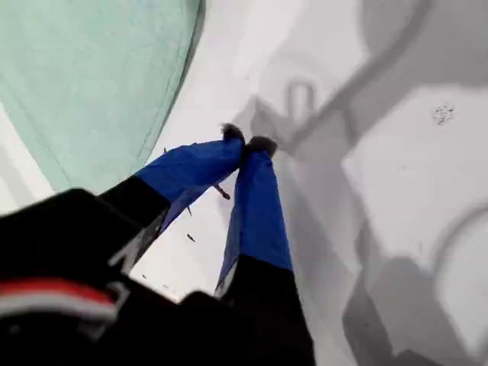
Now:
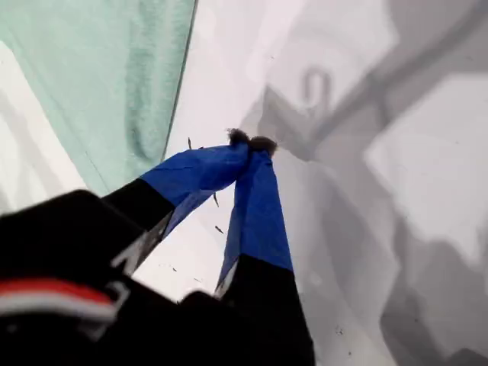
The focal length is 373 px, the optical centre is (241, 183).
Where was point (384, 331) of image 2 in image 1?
[344, 331]
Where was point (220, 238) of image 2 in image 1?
[193, 245]
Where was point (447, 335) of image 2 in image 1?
[398, 334]
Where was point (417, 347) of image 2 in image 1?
[372, 345]
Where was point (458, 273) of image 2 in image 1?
[409, 279]
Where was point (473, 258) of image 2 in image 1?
[421, 266]
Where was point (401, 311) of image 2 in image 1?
[359, 313]
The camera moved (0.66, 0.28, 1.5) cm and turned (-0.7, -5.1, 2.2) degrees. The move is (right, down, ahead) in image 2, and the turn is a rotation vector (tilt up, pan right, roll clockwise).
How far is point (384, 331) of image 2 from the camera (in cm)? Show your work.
Match in image 1: (344, 331)
Lens distortion: small
Corrected for the turn = (344, 331) rotated by (0.7, 5.1, -2.2) degrees = (386, 325)
Parallax in y = 325 - 331 = -6 px, too small to triangulate
Depth by eye ≈ 18.9 cm
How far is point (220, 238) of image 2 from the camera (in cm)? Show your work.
Match in image 1: (193, 245)
Lens distortion: small
Corrected for the turn = (193, 245) rotated by (0.7, 5.1, -2.2) degrees = (229, 241)
Parallax in x = 229 - 220 = 9 px, too small to triangulate
Depth by eye ≈ 25.2 cm
